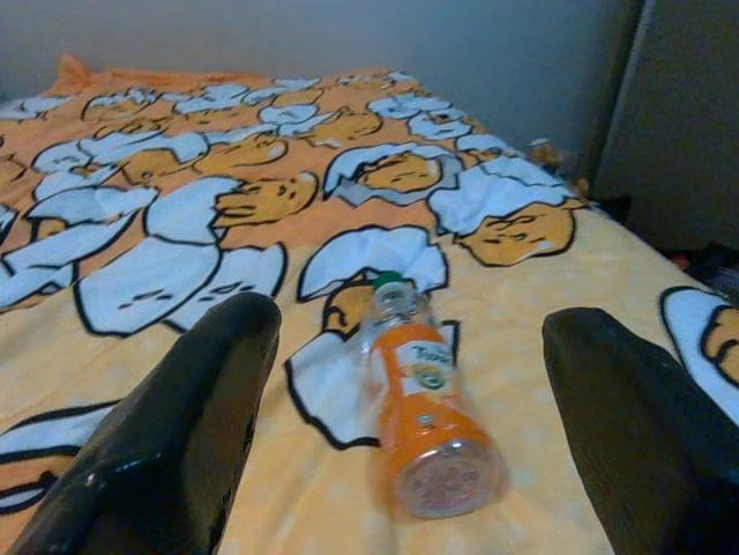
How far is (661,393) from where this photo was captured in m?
0.068

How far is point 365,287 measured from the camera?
401 millimetres

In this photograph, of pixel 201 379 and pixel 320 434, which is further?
pixel 320 434

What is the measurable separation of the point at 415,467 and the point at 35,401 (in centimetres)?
25.5

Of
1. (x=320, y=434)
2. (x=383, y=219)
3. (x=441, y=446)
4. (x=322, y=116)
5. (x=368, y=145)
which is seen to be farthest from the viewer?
(x=322, y=116)

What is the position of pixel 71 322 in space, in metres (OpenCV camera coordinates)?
(-0.243, 0.035, 0.381)

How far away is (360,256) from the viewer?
443 millimetres

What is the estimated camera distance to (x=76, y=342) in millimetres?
359

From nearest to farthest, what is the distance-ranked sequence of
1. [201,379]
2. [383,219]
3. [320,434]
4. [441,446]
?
[201,379], [441,446], [320,434], [383,219]

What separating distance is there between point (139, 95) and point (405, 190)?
0.739 m

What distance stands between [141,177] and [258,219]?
23.7cm

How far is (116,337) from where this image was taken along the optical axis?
1.191 feet

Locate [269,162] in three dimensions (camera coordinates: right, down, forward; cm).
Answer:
(-14.5, -16.4, 66.7)

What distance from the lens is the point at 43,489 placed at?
0.841 ft

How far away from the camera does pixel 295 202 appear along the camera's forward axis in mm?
552

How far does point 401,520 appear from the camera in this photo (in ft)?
0.791

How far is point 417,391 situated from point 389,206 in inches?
11.91

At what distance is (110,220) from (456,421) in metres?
0.474

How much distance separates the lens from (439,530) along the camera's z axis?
237 millimetres

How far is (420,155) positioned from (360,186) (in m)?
0.124

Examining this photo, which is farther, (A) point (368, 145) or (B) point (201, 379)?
(A) point (368, 145)

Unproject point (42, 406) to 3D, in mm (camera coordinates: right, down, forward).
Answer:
(-213, 83, 305)

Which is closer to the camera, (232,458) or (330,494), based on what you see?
(232,458)
